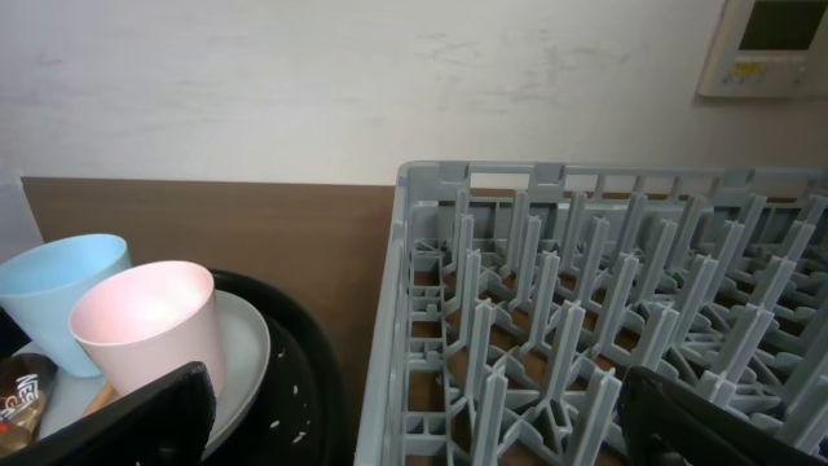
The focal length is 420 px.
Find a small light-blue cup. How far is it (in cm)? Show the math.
Position in the image: (49, 276)
Edge pixels: (41, 349), (73, 237)
Span in the image = sqrt((73 - 41)^2 + (349 - 237)^2) = 116 px
Actual span ≈ 8.2 cm
Depth = focal length * actual span / span in the image = 420 * 8.2 / 116 = 29.7 cm
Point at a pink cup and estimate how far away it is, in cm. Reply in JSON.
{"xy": [142, 319], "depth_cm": 28.2}
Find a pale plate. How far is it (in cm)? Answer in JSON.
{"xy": [246, 335], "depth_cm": 33.3}
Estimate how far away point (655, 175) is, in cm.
41.2
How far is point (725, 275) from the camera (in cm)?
40.8
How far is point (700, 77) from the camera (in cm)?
54.1
